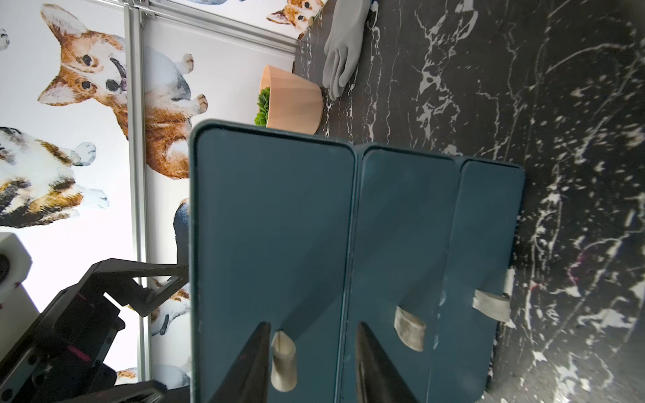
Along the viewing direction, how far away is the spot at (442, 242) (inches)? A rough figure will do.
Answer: 6
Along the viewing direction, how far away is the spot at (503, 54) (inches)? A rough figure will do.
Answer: 7
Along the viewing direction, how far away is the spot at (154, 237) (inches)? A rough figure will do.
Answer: 25
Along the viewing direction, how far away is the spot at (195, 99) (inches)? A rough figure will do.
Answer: 25
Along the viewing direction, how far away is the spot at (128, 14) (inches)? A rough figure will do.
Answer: 21
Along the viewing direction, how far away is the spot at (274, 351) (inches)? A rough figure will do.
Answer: 4
